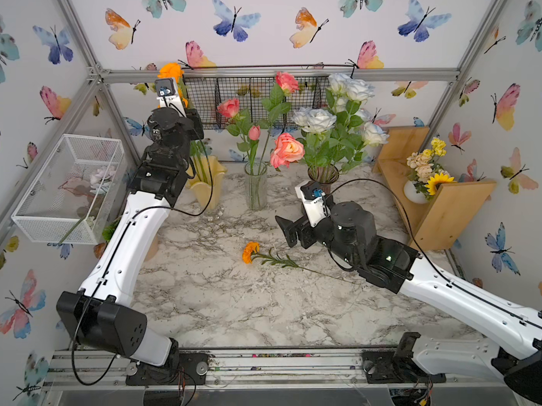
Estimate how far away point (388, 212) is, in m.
1.08
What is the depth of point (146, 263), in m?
0.95
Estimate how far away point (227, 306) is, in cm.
86.0
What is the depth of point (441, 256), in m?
0.96
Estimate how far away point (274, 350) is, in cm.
79.0
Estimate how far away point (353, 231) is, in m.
0.50
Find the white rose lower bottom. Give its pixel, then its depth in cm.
(314, 120), 76.2 cm
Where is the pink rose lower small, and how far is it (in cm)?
(254, 132), 87.2 cm
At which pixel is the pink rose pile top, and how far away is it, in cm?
(288, 150), 66.6 cm
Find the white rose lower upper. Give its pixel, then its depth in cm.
(309, 119), 76.2 cm
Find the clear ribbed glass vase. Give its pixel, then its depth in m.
(255, 171), 0.993 m
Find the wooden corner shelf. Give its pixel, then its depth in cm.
(437, 219), 85.6 cm
